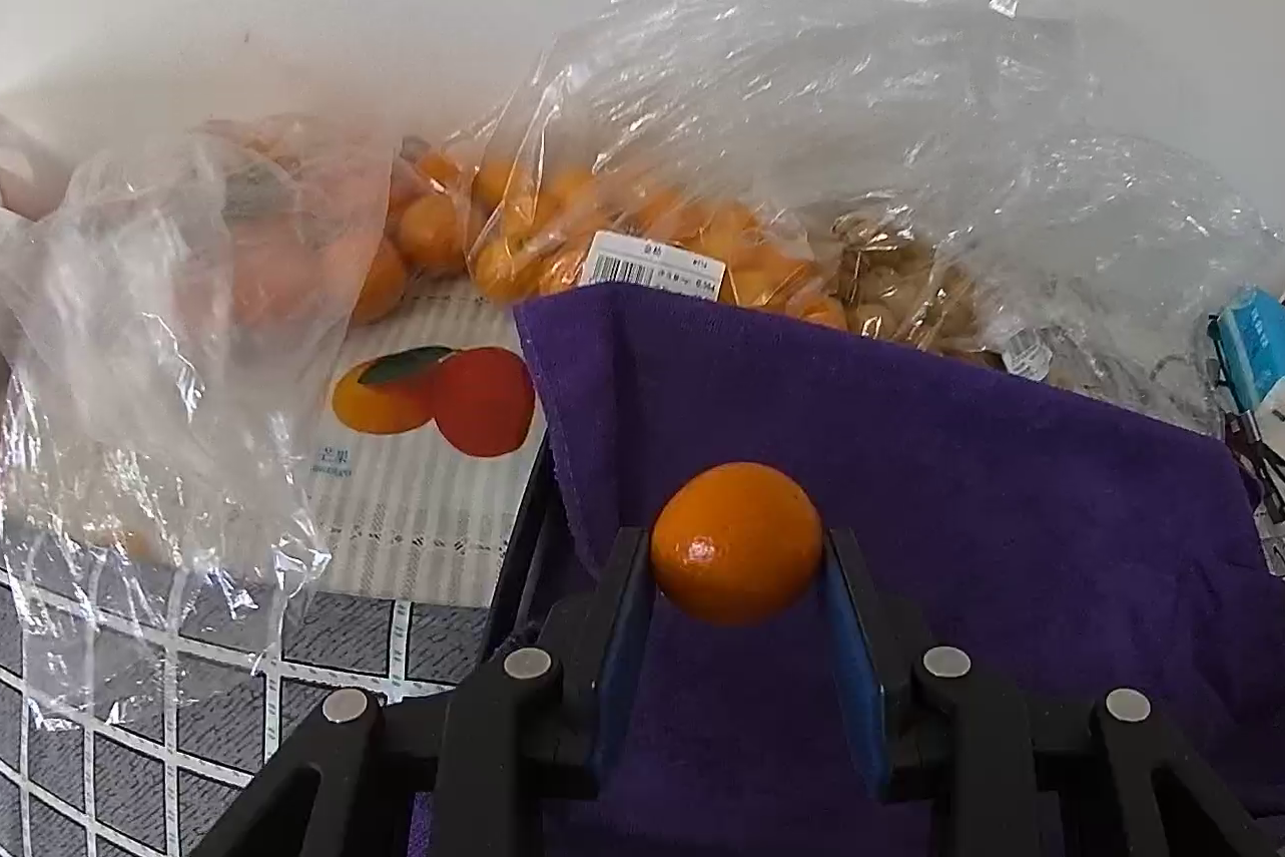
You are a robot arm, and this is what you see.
To grasp the small orange @ (735, 545), what opening width is needed? Answer in centimeters. Digits only.
3.1
Which one is more distant from the lens: the small orange @ (735, 545) or the purple cloth @ (1064, 536)?
purple cloth
Give me the direct distance from the purple cloth @ (1064, 536) to the small orange @ (735, 545). Answer in centimeters. Digits only.
19.7
